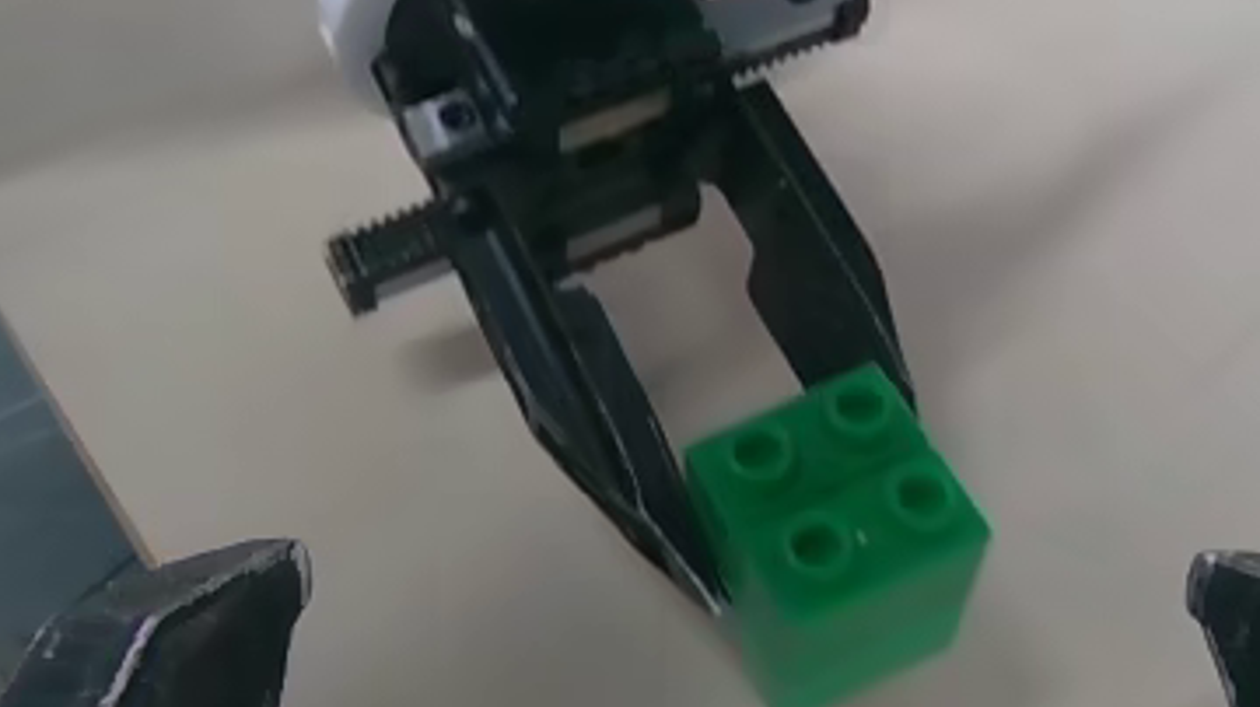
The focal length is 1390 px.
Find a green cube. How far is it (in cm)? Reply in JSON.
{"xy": [848, 533], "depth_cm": 18.2}
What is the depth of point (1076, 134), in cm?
28.2
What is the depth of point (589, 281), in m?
0.260
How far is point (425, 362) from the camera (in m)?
0.250
